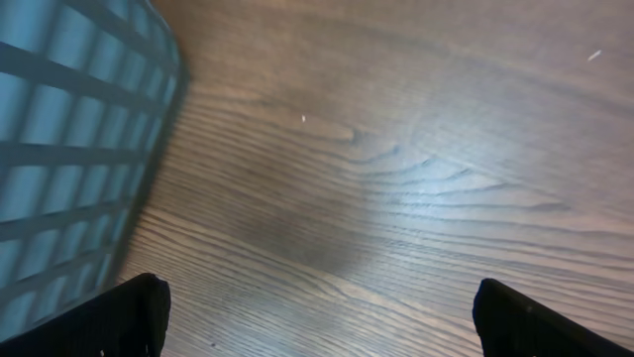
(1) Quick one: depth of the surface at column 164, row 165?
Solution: Roughly 28.3 cm.
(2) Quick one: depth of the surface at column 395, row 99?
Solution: Roughly 26.9 cm.
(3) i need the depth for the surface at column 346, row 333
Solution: Roughly 27.5 cm.
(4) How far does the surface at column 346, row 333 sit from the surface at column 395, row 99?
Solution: Roughly 20.3 cm.
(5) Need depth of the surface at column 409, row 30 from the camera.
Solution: Roughly 26.8 cm.
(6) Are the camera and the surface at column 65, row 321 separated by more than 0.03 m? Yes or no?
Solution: Yes.
